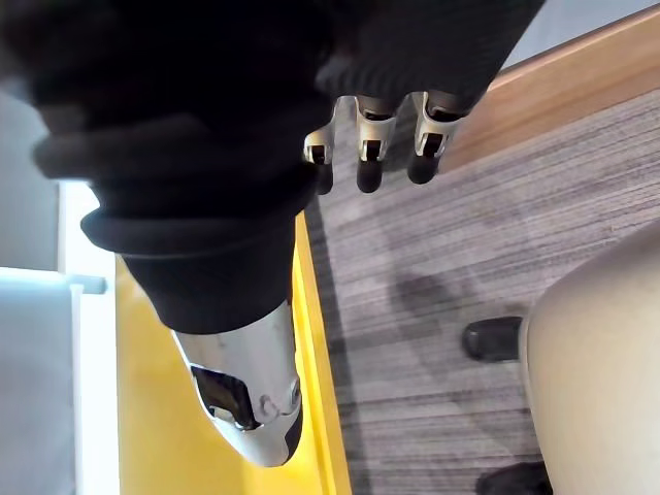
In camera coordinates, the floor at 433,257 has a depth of 0.607 m.
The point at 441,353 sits 0.574 m from the camera.
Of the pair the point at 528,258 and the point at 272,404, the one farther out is the point at 528,258.
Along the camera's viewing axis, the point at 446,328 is 0.577 m out.
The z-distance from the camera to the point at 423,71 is 0.067 m.
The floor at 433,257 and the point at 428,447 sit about 0.342 m from each other.
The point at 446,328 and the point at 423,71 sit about 0.574 m from each other.
